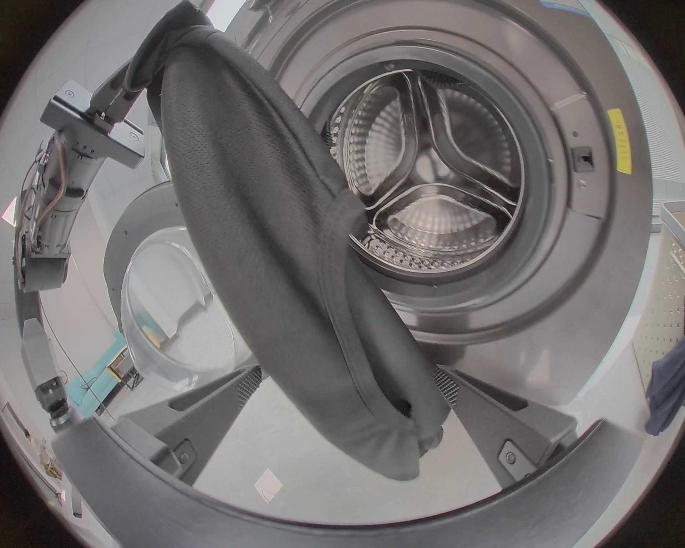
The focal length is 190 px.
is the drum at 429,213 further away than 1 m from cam No.
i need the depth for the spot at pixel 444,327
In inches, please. 10.1
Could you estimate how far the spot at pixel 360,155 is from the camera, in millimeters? 454
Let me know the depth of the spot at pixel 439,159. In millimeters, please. 350
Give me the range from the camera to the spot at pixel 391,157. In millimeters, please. 411
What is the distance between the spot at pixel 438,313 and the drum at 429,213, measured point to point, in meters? 0.305
